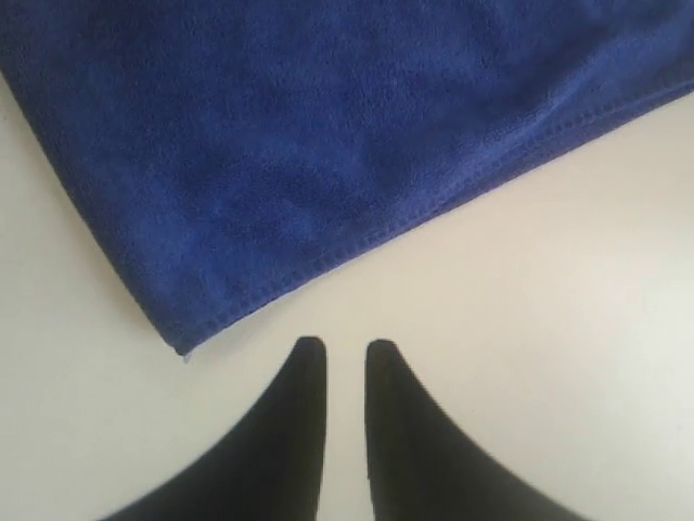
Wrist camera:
Input: What horizontal-and-vertical displacement aligns the gripper with the blue towel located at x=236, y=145? Report lengths in centimetres.
Output: 4.0 to the left; 3.3 up
Input: What's the forward offset of the blue towel from the fingertips along the tool axis? Report lengths in centimetres. Number only.
Output: 10.7
